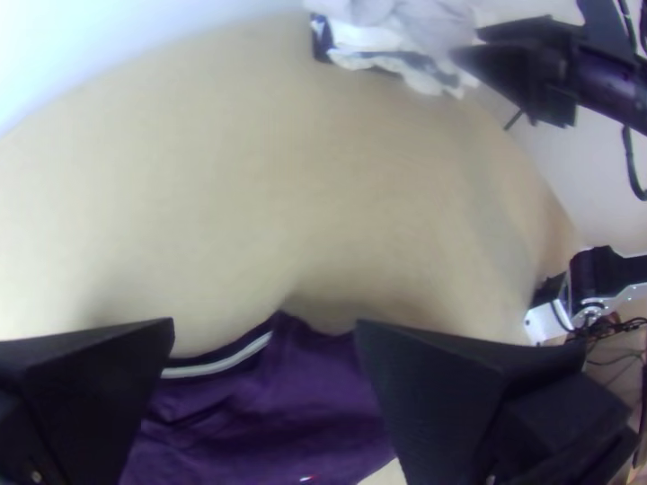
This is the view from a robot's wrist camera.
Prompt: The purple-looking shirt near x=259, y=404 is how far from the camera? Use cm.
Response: 21.2 cm

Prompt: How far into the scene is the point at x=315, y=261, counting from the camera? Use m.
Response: 0.299 m

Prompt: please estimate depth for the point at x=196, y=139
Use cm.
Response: 32.2 cm

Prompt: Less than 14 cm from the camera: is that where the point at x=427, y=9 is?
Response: no

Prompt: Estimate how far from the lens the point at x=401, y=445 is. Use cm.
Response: 7.7 cm

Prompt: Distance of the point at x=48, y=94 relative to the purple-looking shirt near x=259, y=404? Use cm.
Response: 60.5 cm

